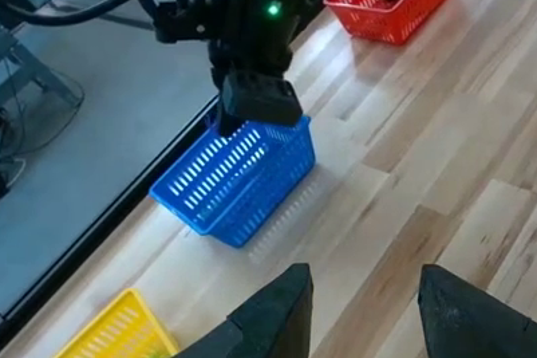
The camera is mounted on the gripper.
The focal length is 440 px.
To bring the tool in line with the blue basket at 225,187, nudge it left.
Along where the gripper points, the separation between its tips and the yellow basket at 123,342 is 0.224 m.
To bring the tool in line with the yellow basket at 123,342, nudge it left.
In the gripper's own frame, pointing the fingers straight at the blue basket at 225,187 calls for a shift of 0.132 m to the left and 0.088 m down.
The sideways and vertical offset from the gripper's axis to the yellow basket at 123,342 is 0.196 m to the left and 0.186 m down.
